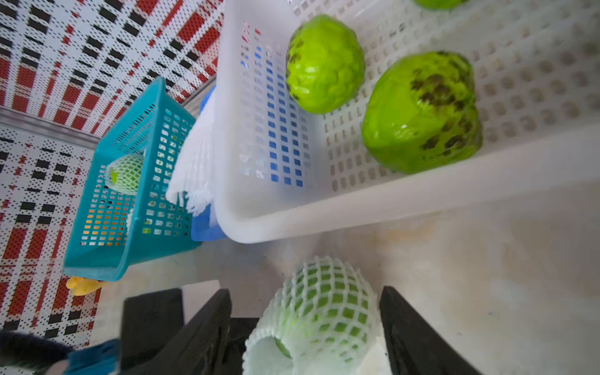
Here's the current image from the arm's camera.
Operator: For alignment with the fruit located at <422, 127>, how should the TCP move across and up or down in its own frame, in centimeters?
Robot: To line the gripper up with the fruit located at <422, 127> in its own frame, it should move 6.4 cm right and 6.3 cm up.
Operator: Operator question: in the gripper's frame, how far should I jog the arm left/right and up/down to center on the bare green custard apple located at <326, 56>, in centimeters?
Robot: The gripper should go 1.8 cm right and 9.8 cm up.
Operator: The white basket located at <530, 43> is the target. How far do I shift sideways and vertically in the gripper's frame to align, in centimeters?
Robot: The sideways and vertical offset from the gripper's axis to the white basket located at <530, 43> is 15.6 cm right and 10.5 cm up.
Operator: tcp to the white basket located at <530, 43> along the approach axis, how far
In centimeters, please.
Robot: About 10.9 cm along the axis.
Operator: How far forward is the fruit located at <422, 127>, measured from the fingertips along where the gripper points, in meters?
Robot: 0.053 m along the approach axis.
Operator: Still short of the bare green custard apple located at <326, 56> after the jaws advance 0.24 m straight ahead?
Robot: nope
